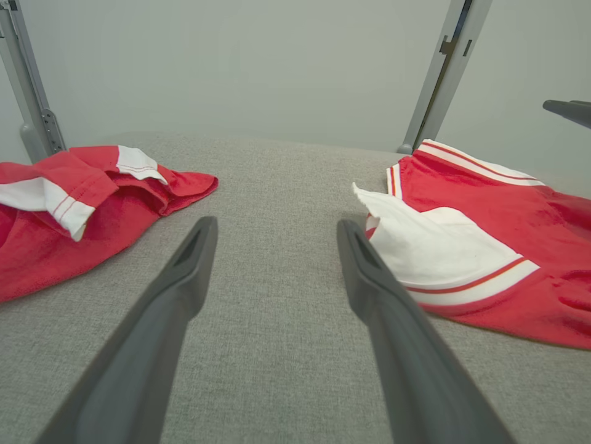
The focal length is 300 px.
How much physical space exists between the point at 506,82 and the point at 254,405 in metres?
0.884

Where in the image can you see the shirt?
[519,247]

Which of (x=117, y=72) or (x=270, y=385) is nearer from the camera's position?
(x=270, y=385)

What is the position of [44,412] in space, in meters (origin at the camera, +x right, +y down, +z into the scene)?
(-0.131, 0.100, 0.142)

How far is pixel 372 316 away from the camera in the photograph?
80 mm

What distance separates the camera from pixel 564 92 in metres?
0.741

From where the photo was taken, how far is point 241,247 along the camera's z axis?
0.244m

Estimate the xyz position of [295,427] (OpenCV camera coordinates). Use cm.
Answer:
(0.0, 10.8, 15.9)

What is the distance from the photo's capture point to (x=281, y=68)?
704 mm

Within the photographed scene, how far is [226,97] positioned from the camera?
741 mm

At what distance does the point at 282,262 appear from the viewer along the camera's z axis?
0.238 m

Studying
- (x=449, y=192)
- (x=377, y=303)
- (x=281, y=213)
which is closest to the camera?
(x=377, y=303)

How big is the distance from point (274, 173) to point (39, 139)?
723 millimetres

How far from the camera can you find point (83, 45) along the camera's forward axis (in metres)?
0.651

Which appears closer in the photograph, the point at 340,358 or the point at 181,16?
the point at 340,358

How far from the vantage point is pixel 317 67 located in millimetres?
706

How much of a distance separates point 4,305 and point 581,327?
15.44 inches

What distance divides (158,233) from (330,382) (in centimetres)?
17.3
